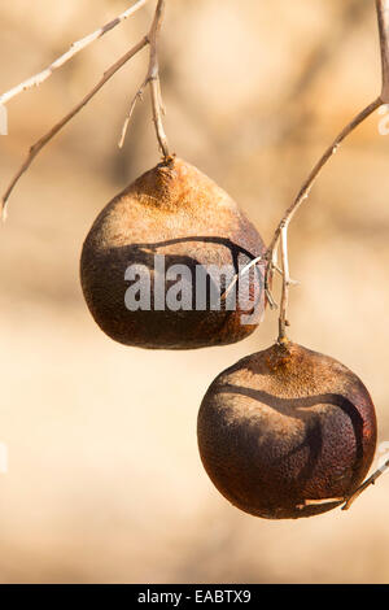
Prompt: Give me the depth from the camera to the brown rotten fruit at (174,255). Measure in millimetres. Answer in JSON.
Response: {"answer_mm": 412}

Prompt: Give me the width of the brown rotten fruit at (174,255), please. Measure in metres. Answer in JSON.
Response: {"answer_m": 0.050}

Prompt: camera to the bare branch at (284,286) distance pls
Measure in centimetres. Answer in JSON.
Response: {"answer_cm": 40.0}

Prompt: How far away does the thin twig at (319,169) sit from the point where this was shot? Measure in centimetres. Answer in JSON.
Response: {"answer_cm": 40.1}

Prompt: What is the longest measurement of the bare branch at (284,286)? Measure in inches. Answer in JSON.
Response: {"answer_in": 1.2}

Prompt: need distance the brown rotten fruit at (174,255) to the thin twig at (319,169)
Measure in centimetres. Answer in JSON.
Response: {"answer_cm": 4.5}

